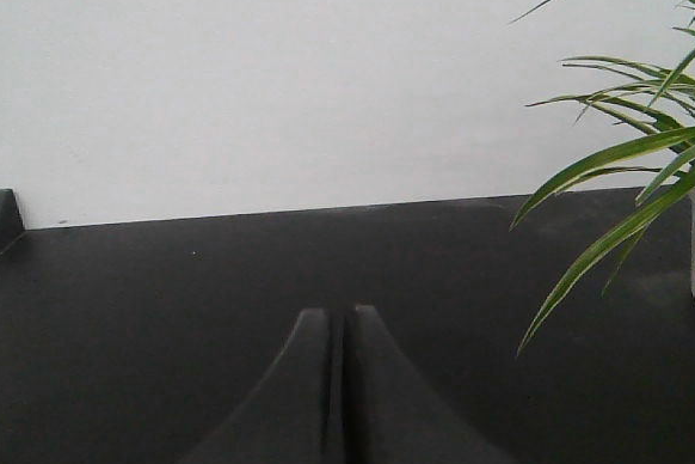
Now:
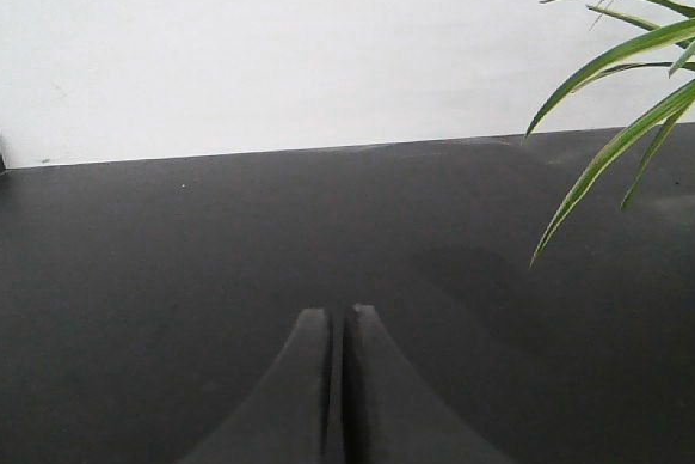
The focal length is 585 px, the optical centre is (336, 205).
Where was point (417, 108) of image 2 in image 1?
[416, 171]
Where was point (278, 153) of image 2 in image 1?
[283, 215]
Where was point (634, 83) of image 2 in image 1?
hidden
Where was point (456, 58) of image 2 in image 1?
[453, 125]
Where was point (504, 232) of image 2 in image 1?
[495, 314]
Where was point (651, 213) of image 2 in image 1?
[633, 294]
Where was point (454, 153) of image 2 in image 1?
[450, 219]
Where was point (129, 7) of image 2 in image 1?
[144, 82]
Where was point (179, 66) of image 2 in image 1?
[190, 134]
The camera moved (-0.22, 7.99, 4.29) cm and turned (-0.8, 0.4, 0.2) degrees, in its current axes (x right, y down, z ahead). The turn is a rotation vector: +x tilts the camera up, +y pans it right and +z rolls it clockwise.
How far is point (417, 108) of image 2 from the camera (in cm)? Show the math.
Same point in image 1: (416, 171)
Lens distortion: small
Corrected for the turn = (416, 171) rotated by (0.8, -0.4, -0.2) degrees = (412, 163)
Shift in y = 163 − 108 = 55 px
Pixels from centre = 163 − 205 = -42 px
Depth = (focal length × move down − pixels from centre × move ahead) ÷ shift = (585 × 7.99 − (-42) × 4.29) ÷ 55 = (4674.15 − (-180.18)) ÷ 55 = 4854.33 ÷ 55 = 88.3 cm
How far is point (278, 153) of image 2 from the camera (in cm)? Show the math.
Same point in image 1: (283, 215)
Lens distortion: small
Corrected for the turn = (283, 215) rotated by (0.8, -0.4, -0.2) degrees = (279, 207)
Shift in y = 207 − 153 = 54 px
Pixels from centre = 207 − 205 = 2 px
Depth = (focal length × move down − pixels from centre × move ahead) ÷ shift = (585 × 7.99 − 2 × 4.29) ÷ 54 = (4674.15 − 8.58) ÷ 54 = 4665.57 ÷ 54 = 86.4 cm
